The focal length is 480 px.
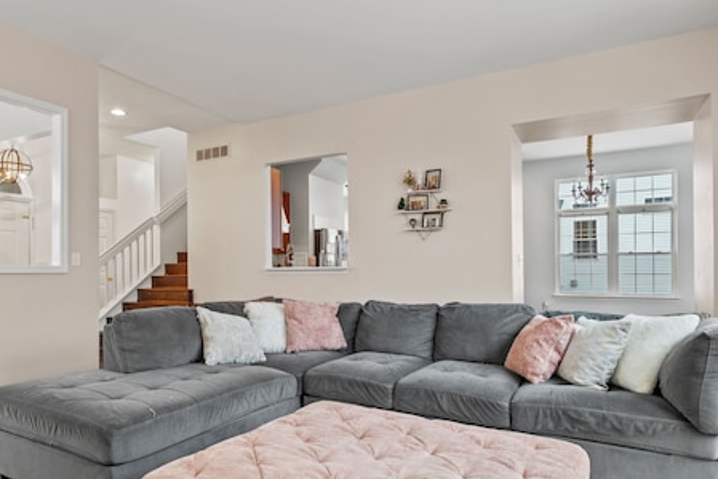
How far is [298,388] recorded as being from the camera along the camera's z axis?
2.88m

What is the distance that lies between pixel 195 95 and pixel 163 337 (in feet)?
10.1

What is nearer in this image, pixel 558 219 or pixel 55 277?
pixel 55 277

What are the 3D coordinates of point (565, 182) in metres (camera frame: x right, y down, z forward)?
(3.28, -0.88, 7.82)

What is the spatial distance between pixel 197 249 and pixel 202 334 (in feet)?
10.8

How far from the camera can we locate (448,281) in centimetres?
477

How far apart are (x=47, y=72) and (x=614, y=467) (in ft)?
15.6

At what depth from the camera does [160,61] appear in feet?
14.3

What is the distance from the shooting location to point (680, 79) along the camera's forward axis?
398 cm

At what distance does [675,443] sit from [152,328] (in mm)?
2755

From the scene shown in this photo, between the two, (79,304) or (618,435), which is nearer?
(618,435)

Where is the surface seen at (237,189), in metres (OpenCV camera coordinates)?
(-1.52, -0.61, 5.99)

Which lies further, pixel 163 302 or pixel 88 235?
pixel 163 302

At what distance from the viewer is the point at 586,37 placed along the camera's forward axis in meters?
4.02

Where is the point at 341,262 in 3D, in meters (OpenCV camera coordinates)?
(-0.31, 0.41, 8.07)

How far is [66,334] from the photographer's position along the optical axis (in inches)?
157

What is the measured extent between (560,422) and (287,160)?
4.39 meters

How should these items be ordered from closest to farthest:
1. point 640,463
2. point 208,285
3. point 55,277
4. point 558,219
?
point 640,463 → point 55,277 → point 208,285 → point 558,219

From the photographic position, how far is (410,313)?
351 cm

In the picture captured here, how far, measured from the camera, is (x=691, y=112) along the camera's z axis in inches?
170

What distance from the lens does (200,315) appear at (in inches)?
125

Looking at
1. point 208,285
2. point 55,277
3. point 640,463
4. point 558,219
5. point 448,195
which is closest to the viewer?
point 640,463

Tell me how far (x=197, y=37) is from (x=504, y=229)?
3.13 m
